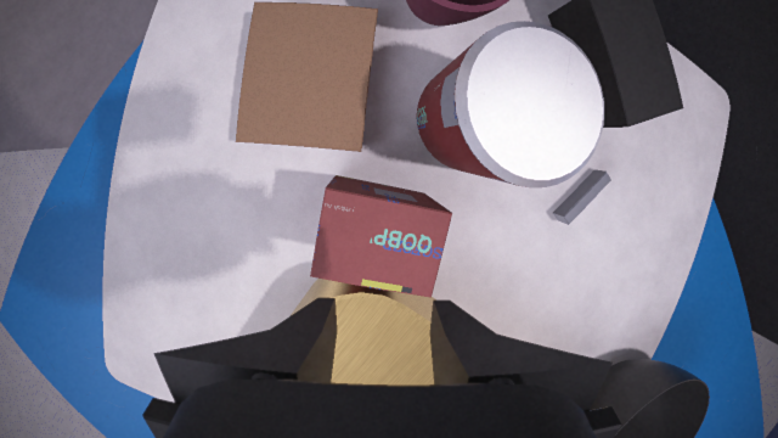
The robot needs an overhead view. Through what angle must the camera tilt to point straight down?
~12 degrees
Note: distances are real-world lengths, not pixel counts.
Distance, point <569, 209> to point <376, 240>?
~16 cm
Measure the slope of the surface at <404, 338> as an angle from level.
~0 degrees
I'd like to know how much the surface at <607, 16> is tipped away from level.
~0 degrees
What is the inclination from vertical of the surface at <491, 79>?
~90 degrees
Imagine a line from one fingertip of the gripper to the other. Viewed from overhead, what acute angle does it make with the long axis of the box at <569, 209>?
~43 degrees
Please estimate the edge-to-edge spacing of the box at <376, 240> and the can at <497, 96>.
~2 cm
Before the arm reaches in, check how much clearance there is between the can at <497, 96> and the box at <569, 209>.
~6 cm
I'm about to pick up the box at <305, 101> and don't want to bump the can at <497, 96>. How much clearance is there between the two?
~3 cm
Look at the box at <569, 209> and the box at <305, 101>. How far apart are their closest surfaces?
~15 cm
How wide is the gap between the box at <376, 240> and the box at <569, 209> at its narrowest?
~10 cm
